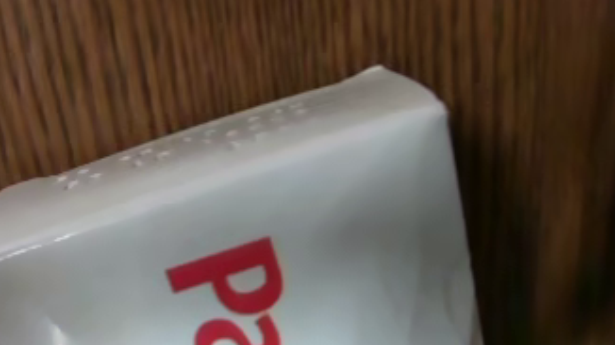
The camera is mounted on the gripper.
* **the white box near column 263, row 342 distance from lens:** 6.3 cm
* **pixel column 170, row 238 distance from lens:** 5.9 cm
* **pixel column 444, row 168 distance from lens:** 6.3 cm
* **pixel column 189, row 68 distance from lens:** 8.0 cm
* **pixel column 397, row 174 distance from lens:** 6.2 cm
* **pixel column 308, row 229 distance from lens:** 6.1 cm
